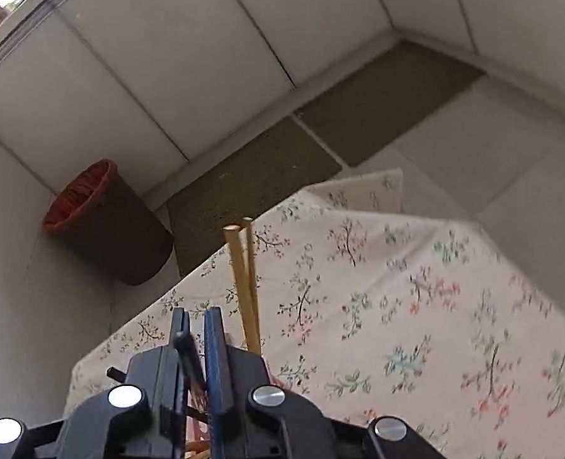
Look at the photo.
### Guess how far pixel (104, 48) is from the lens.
Approximately 86.6 cm

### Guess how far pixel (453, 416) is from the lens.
Approximately 27.0 cm

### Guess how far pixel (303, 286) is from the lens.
Approximately 43.0 cm

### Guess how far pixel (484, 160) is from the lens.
Approximately 73.7 cm

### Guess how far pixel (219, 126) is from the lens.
Approximately 112.7 cm

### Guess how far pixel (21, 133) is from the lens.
Approximately 90.5 cm

